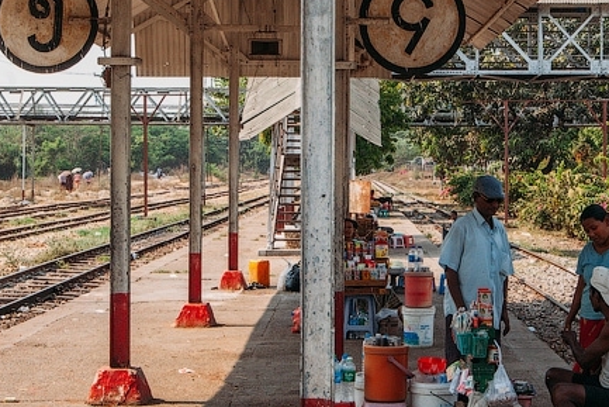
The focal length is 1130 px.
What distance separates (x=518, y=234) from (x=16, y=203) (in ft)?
96.7

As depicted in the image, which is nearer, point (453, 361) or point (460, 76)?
point (453, 361)

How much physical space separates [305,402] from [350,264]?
7.27 meters

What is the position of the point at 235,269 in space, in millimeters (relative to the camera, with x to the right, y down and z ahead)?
(-1001, 965, 16595)

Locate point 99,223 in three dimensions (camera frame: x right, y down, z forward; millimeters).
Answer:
(-6931, 660, 38666)

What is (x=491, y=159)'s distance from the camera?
166ft

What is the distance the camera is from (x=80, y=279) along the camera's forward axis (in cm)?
1958

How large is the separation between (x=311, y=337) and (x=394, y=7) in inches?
164

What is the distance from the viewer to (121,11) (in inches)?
338

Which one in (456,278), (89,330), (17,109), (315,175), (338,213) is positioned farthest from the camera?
(17,109)

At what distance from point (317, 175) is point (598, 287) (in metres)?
2.67

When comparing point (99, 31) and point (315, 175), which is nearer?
point (315, 175)

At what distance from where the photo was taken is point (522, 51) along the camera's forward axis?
3467 centimetres

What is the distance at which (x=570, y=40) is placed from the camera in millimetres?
34263

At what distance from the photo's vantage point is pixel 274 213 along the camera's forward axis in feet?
84.0

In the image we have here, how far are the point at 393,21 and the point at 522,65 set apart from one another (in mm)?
28797

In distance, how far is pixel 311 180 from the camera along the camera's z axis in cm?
479

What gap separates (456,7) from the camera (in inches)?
332

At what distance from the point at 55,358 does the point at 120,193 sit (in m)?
3.04

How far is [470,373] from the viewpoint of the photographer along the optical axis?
23.5 ft

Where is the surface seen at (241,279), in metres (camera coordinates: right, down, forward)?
(-0.93, 1.12, 16.77)

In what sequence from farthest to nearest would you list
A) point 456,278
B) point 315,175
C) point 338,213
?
point 338,213
point 456,278
point 315,175

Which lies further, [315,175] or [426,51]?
[426,51]
